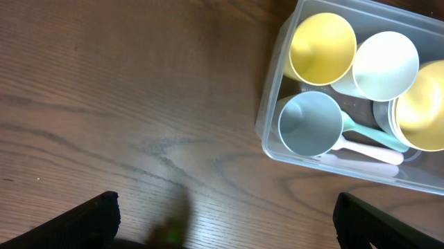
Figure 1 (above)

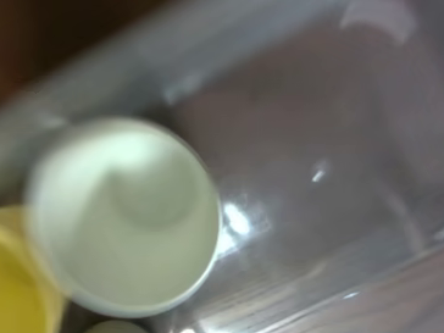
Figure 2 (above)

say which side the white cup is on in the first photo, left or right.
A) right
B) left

A

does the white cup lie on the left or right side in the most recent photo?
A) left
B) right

A

